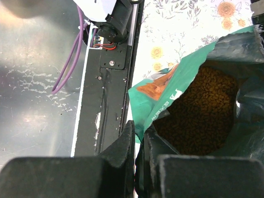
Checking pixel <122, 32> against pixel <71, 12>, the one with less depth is pixel <122, 32>.
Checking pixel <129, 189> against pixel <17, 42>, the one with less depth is pixel <129, 189>.
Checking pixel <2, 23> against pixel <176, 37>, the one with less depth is pixel <176, 37>.
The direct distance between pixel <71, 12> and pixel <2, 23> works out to 22.0 centimetres.
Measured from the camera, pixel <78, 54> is 52.1 centimetres away.
